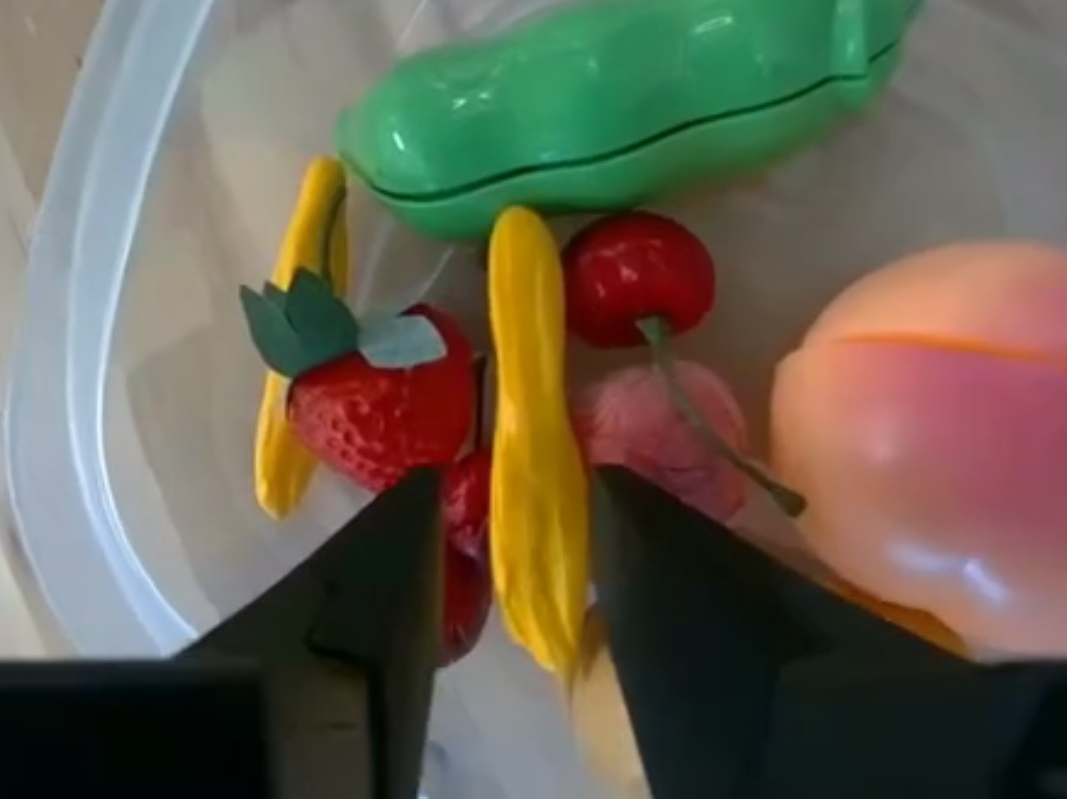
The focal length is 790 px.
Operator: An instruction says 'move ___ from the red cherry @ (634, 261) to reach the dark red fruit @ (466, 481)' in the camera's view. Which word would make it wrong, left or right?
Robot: right
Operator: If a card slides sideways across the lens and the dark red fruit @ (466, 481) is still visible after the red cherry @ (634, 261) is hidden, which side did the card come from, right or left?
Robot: right
